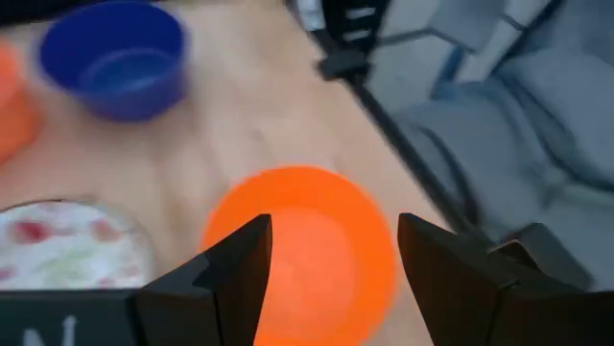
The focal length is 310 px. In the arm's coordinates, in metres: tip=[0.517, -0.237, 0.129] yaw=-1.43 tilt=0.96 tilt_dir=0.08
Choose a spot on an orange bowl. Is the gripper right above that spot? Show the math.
Orange bowl: at (329, 296)
Going straight down, the gripper lands at: (311, 304)
Offset right in the image ≈ 0.012 m
Offset up in the image ≈ 0.005 m
Image right, in the arm's axes = (cos(yaw), sin(yaw)) = (cos(-1.43), sin(-1.43)) = (0.140, -0.990)
Image up, in the arm's axes = (-sin(yaw), cos(yaw)) = (0.990, 0.140)
Move = offset right × image right + offset up × image up = 0.012 × (0.140, -0.990) + 0.005 × (0.990, 0.140) = (0.007, -0.011) m
Goal = tip + move = (0.517, -0.237) + (0.007, -0.011) = (0.524, -0.248) m
Distance to move = √(0.007² + (-0.011)²) = 0.013 m
Lined up (within 0.02 m)? 0.013 < 0.02, so yes
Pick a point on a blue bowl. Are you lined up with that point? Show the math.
Blue bowl: at (111, 54)
Going straight down, the gripper lands at: (311, 304)
Offset right in the image ≈ -0.187 m
Offset up in the image ≈ 0.206 m
Image right, in the arm's axes = (cos(yaw), sin(yaw)) = (cos(-1.43), sin(-1.43)) = (0.140, -0.990)
Image up, in the arm's axes = (-sin(yaw), cos(yaw)) = (0.990, 0.140)
Move = offset right × image right + offset up × image up = -0.187 × (0.140, -0.990) + 0.206 × (0.990, 0.140) = (0.178, 0.214) m
Goal = tip + move = (0.517, -0.237) + (0.178, 0.214) = (0.695, -0.023) m
Distance to move = √(0.178² + 0.214²) = 0.278 m
Lined up (within 0.02 m)? 0.278 ≥ 0.02, so no
